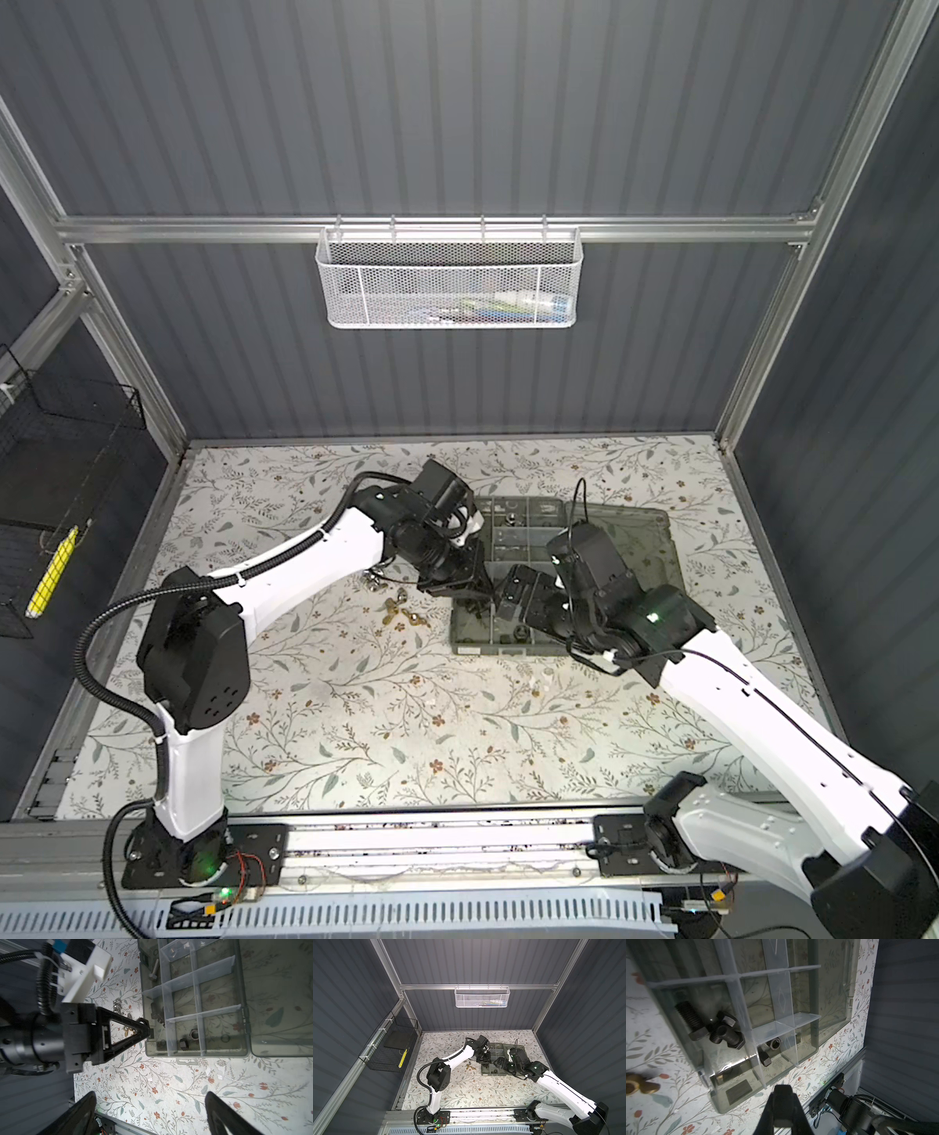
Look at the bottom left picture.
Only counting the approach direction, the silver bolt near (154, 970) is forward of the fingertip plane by 11 inches.
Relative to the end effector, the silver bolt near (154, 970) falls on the right.
